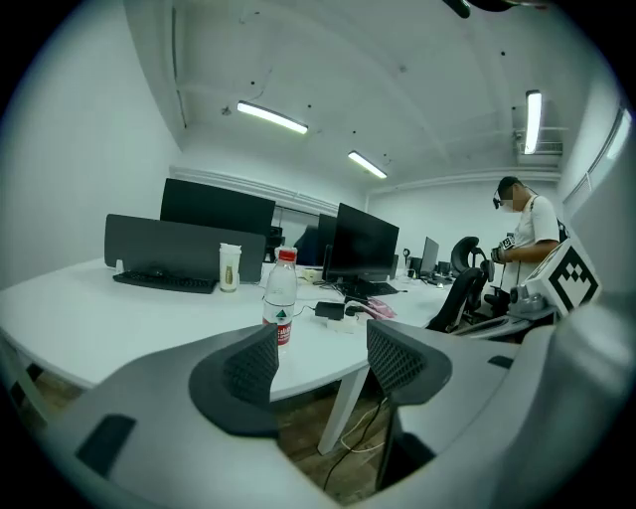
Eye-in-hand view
camera-to-pixel (197, 153) distance	2120 millimeters.
camera-to-pixel (262, 219) distance	810 millimeters.
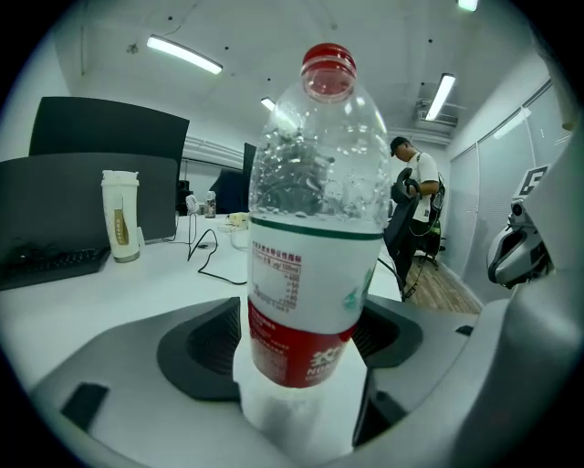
camera-to-pixel (226, 164) distance	3090 millimeters.
camera-to-pixel (213, 124) distance	2252 millimeters.
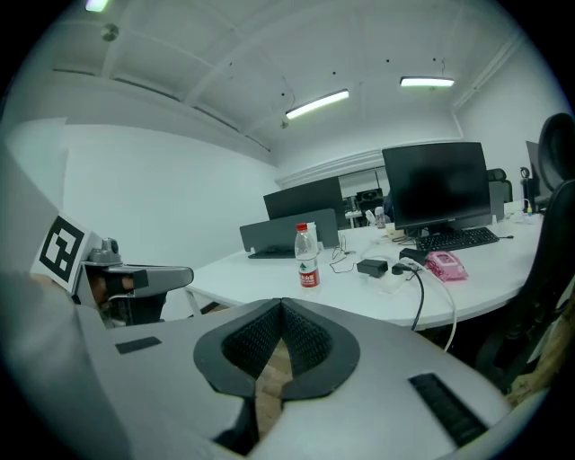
camera-to-pixel (411, 240) distance	586 millimeters.
camera-to-pixel (205, 318) distance	67 millimeters.
